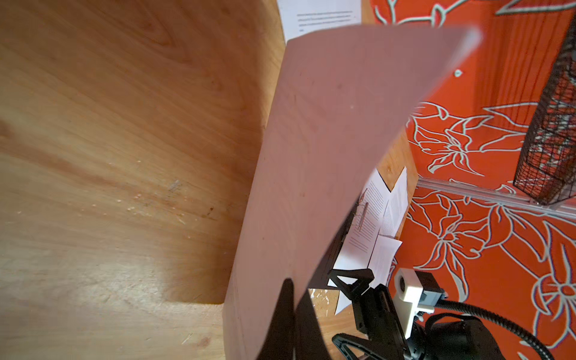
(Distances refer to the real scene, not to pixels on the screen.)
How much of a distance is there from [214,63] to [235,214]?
0.538ft

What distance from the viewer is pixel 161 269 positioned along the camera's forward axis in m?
0.20

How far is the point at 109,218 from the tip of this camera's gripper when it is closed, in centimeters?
17.2

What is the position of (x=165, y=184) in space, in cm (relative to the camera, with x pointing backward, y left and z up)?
(-19.6, 12.3, -1.0)

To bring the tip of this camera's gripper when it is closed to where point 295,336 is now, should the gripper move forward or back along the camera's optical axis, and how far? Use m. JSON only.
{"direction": "back", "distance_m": 0.031}

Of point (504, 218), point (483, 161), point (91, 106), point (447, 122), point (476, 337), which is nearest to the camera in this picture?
point (91, 106)

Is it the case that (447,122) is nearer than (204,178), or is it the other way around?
(204,178)

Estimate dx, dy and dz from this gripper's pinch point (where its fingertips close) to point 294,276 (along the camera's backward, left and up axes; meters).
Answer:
(0.004, -0.001, 0.007)

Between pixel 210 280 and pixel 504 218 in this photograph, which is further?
pixel 504 218

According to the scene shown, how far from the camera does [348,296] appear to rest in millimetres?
370

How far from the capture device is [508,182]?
0.71 metres

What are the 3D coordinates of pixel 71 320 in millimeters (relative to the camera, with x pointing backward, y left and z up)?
(-164, 180, -112)

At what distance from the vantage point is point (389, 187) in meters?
0.65

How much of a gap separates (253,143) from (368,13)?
0.35 m

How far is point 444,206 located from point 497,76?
0.60 metres

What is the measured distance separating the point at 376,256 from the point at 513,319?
463 millimetres

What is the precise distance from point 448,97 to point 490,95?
0.08 m

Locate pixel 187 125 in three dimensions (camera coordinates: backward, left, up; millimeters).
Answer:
(-200, 105, 44)

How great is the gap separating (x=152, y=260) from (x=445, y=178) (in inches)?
41.22

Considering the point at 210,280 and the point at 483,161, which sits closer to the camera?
the point at 210,280

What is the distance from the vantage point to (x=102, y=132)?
0.16 metres

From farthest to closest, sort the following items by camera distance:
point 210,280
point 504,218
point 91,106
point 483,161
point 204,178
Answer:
point 504,218
point 483,161
point 210,280
point 204,178
point 91,106

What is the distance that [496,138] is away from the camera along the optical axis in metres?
0.58

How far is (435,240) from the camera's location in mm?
848

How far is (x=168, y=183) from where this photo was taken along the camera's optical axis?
0.647 feet

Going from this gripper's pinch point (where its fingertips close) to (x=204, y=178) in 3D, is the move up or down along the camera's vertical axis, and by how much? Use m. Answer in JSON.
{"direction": "up", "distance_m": 0.046}

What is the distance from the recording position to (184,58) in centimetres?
18.9
